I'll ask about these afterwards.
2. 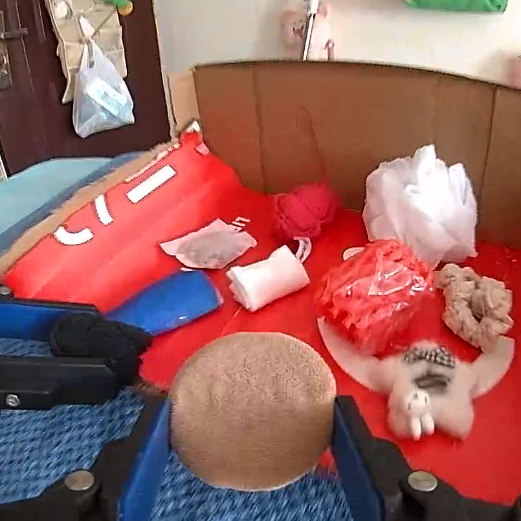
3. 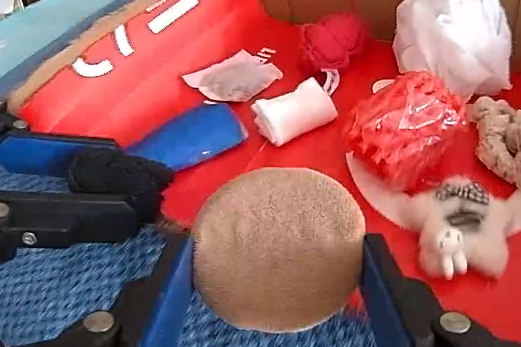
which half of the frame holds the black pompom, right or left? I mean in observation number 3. Left.
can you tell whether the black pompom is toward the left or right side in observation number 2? Left.
